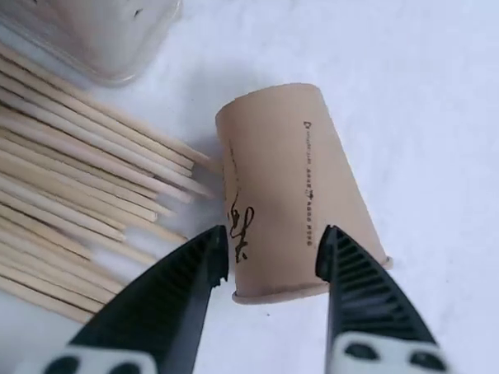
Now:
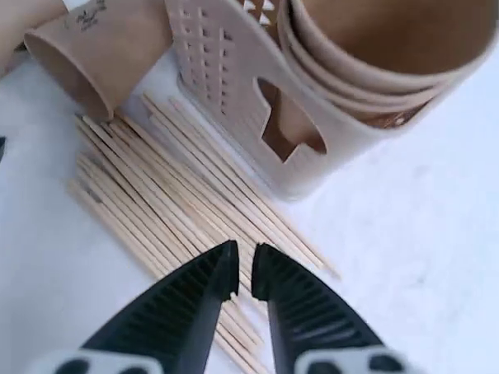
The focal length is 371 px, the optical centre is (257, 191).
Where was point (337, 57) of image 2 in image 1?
out of view
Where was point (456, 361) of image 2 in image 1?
[407, 249]
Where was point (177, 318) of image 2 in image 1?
on the gripper
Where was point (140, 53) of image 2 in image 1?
out of view
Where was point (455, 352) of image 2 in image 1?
[403, 239]
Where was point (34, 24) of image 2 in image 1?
out of view
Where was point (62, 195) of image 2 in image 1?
out of view
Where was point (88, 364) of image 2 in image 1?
on the gripper
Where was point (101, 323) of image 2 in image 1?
out of view
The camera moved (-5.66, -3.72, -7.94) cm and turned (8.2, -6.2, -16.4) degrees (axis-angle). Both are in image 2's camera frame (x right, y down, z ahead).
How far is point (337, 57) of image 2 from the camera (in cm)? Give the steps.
In image 1: out of view, so can't triangulate
Depth ≈ 11.8 cm
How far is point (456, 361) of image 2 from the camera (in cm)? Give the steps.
In image 1: (407, 249)
Lens distortion: small
Corrected for the turn = (407, 249) rotated by (-8.2, 6.2, 16.4) degrees = (430, 359)
Parallax in x = 430 − 456 = -26 px
Pixels from centre = 430 − 257 = 173 px
Depth = (focal length × move right − pixels from centre × move ahead) / parallax = (371 × (-5.66) − 173 × (-7.94)) / (-26) = (-2099.86 − (-1373.62)) / (-26) = -726.24 / (-26) = 27.9 cm
